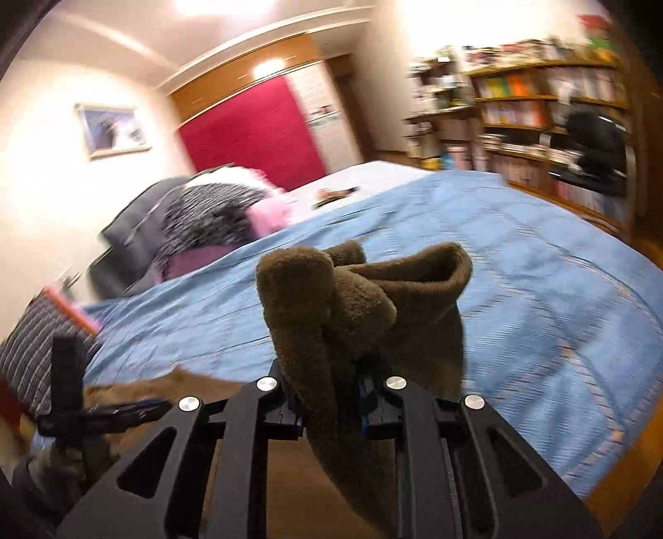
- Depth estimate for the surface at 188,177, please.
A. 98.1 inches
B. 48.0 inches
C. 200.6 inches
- A
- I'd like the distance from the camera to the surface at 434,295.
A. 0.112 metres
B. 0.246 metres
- A
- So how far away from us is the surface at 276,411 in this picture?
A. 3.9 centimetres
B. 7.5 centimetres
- B
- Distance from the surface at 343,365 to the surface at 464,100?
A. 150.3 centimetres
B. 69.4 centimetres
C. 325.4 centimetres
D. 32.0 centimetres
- C
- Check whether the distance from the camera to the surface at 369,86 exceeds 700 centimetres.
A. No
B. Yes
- A
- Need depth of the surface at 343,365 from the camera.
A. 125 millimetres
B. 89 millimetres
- B
